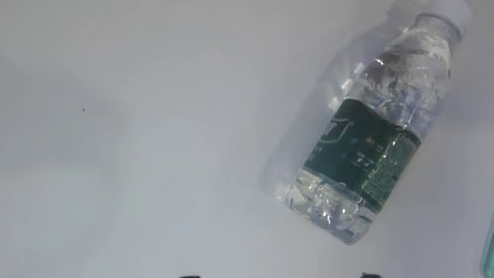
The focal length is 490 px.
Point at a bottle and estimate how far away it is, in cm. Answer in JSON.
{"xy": [351, 173], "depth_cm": 30.9}
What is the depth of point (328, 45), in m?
0.371
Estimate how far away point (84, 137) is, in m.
0.371
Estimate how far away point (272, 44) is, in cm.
37.2
